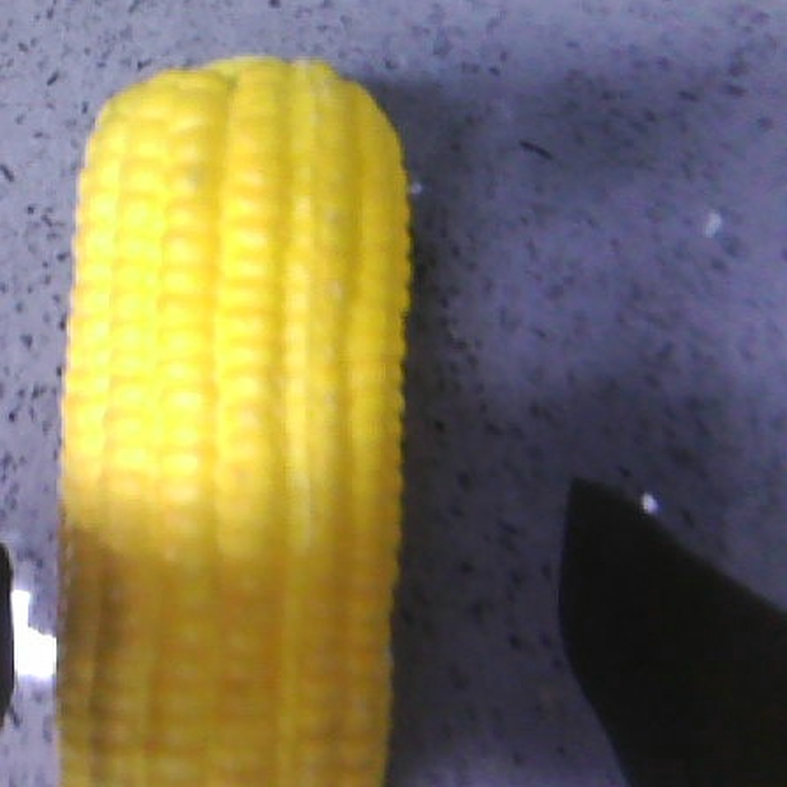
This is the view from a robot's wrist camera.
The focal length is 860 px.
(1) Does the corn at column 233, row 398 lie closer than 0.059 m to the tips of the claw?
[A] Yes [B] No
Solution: [A]
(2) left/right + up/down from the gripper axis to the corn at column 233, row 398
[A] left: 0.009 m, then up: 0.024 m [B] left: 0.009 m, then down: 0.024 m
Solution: [A]
